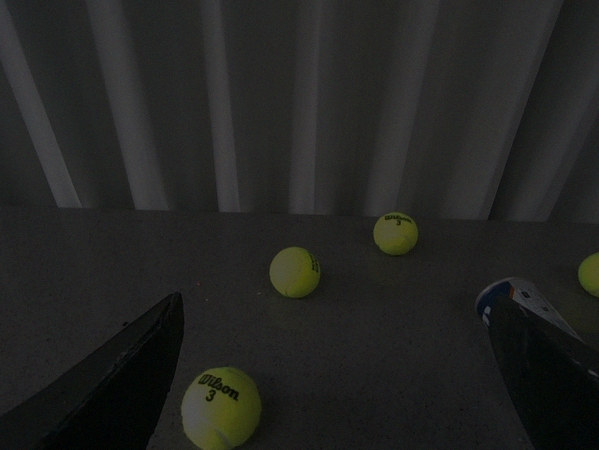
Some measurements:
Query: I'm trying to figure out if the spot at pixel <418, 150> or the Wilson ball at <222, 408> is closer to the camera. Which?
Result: The Wilson ball at <222, 408>, I think.
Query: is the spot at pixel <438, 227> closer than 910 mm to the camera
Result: yes
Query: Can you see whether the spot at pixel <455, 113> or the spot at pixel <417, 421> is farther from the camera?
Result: The spot at pixel <455, 113> is farther.
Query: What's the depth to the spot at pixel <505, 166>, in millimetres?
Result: Roughly 681 mm from the viewpoint.
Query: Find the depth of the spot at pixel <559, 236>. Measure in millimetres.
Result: About 697 mm from the camera.
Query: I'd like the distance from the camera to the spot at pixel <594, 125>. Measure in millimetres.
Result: I'd say 635 mm.
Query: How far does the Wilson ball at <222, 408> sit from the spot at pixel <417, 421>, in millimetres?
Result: Somewhere around 193 mm.
